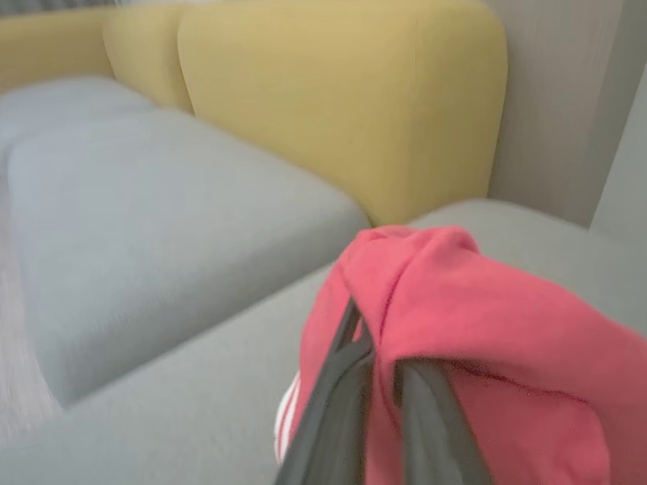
Input: Is the surface at (59, 390) further back in the scene than the surface at (150, 396)? (yes/no)
Output: yes
Input: How far away does the surface at (505, 122) sit from the point where this was shot?
Output: 78 centimetres
Input: distance camera the surface at (598, 300)
Output: 39 centimetres
